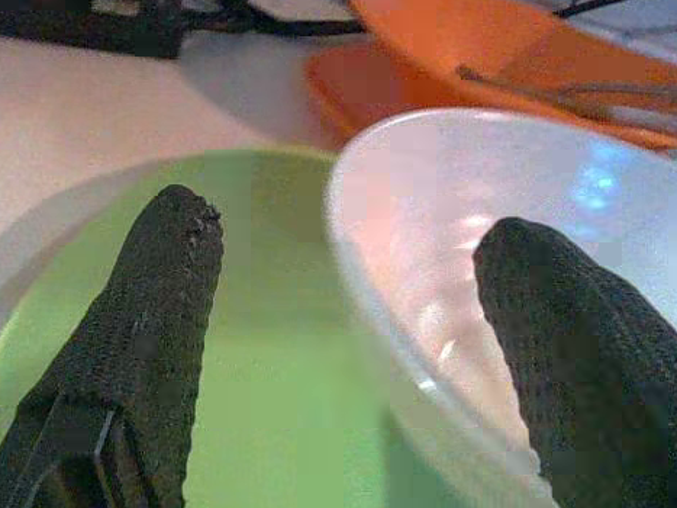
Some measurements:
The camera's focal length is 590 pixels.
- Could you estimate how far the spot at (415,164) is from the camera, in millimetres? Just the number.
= 168
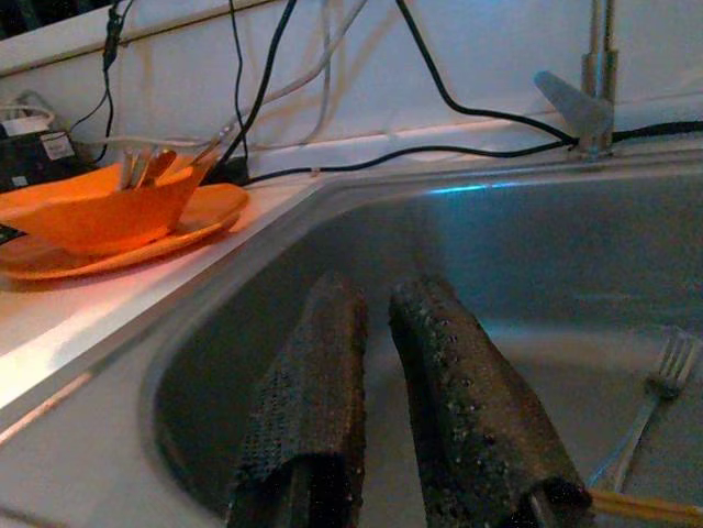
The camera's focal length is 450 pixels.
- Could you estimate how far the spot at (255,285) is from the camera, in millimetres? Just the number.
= 299
